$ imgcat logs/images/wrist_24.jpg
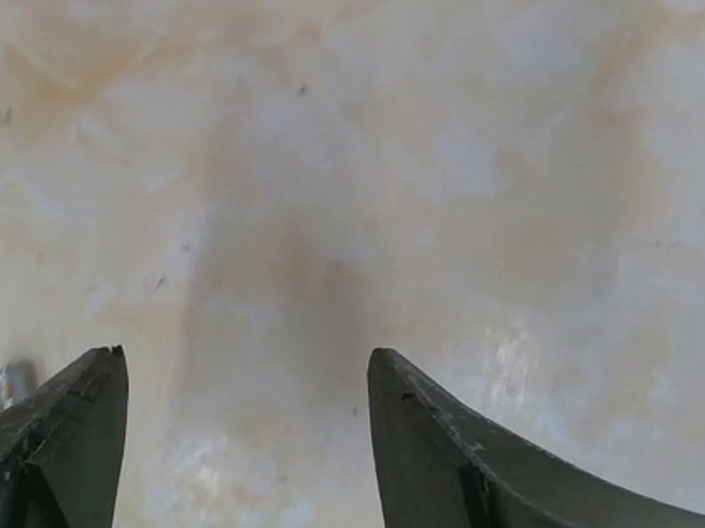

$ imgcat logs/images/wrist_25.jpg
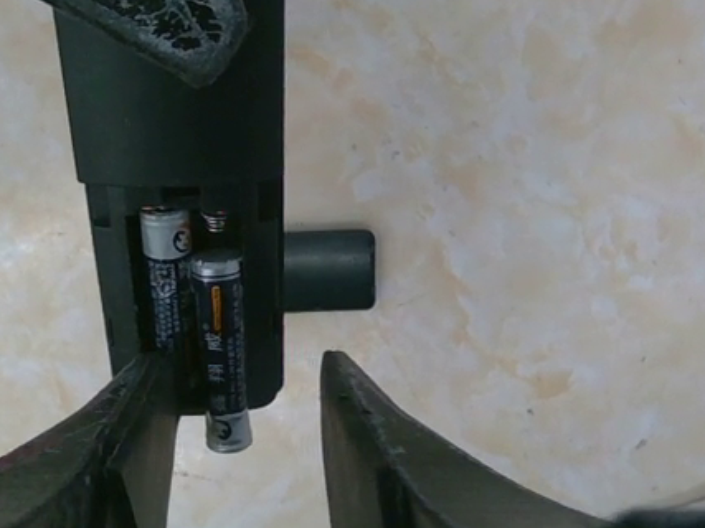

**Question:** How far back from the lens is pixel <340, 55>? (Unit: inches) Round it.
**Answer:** Around 13 in

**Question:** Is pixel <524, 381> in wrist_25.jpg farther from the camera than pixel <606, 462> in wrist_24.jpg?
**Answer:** Yes

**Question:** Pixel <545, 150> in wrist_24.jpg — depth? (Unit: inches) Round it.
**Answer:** Around 8 in

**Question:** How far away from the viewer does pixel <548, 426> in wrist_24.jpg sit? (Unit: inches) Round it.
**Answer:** Around 8 in

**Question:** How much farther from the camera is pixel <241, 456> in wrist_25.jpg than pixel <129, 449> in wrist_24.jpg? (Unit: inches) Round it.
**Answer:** 6 in

